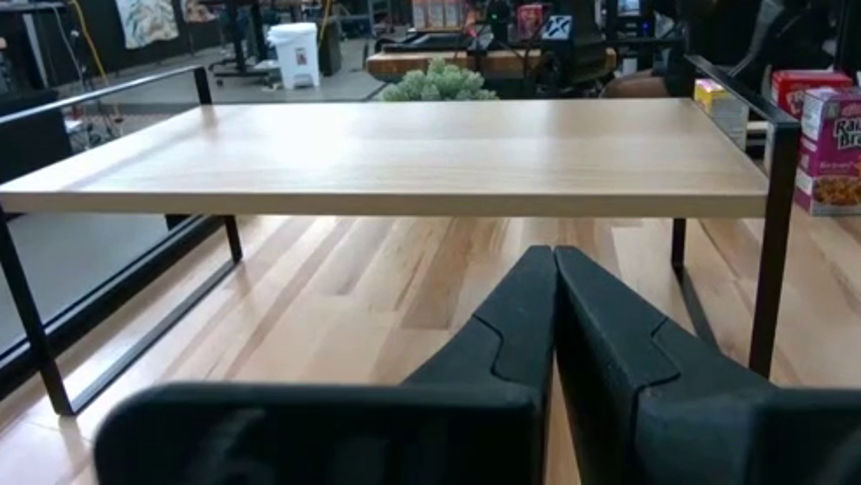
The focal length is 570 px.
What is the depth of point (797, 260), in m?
0.49
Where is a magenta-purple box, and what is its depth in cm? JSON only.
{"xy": [849, 116], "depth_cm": 54.3}
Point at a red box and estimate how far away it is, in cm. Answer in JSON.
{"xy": [791, 83], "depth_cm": 62.9}
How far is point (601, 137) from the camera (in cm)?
35.9
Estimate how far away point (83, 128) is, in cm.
336.4
